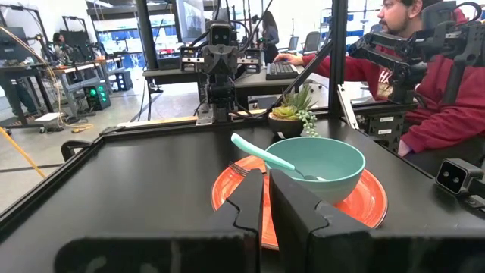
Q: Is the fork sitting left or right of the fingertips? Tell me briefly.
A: Confirmed: left.
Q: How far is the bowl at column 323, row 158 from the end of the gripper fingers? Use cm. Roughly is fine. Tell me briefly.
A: 34 cm from the fingertips.
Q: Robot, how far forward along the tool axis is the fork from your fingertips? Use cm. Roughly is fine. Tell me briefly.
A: 32 cm.
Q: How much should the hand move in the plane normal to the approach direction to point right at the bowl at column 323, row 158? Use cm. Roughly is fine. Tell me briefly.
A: It's 13 cm to the right and 12 cm down.
